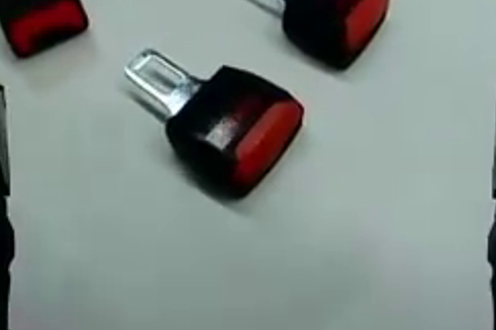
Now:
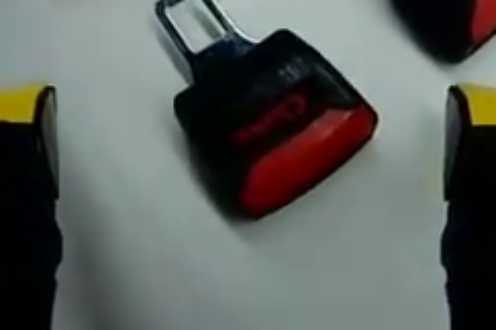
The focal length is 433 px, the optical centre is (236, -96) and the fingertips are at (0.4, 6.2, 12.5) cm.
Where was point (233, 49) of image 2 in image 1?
[191, 87]
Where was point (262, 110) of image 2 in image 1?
[230, 115]
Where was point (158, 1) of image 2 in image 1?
[125, 66]
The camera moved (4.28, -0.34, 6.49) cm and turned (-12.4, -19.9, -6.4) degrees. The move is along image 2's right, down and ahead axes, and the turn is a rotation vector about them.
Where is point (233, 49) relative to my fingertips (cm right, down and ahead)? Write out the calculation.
Match in image 1: (191, 87)
Lens distortion: large, but it mostly cancels out here
Corrected for the turn = (191, 87) rotated by (12.4, 19.9, 6.4) degrees = (328, -12)
Disparity in x = 328 - 233 = 95 px
Pixels from centre = 328 - 236 = 92 px
Depth = (focal length · move right - pixels from centre · move ahead) / disparity = (433 · 4.28 - 92 · 6.49) / 95 = (1853.24 - 597.08) / 95 = 1256.16 / 95 = 13.2 cm
Right of the camera ≈ -0.1 cm
Down from the camera ≈ 4.6 cm
From the fingertips = (right, down, depth) - fingertips = (-0.1, 4.6, 13.2) - (0.4, 6.2, 12.5) = (-0.5, -1.6, 0.7) cm
Would closing now pinch that exact spot? maybe
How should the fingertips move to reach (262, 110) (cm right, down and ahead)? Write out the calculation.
Match in image 1: (230, 115)
Lens distortion: large, but it mostly cancels out here
Corrected for the turn = (230, 115) rotated by (12.4, 19.9, 6.4) degrees = (362, 21)
Disparity in x = 362 - 262 = 100 px
Pixels from centre = 362 - 236 = 126 px
Depth = (focal length · move right - pixels from centre · move ahead) / disparity = (433 · 4.28 - 126 · 6.49) / 100 = (1853.24 - 817.74) / 100 = 1035.5 / 100 = 10.4 cm
Right of the camera ≈ 0.7 cm
Down from the camera ≈ 5.5 cm
From the fingertips = (right, down, depth) - fingertips = (0.7, 5.5, 10.4) - (0.4, 6.2, 12.5) = (0.3, -0.7, -2.1) cm
Would closing now pinch that exact spot? yes
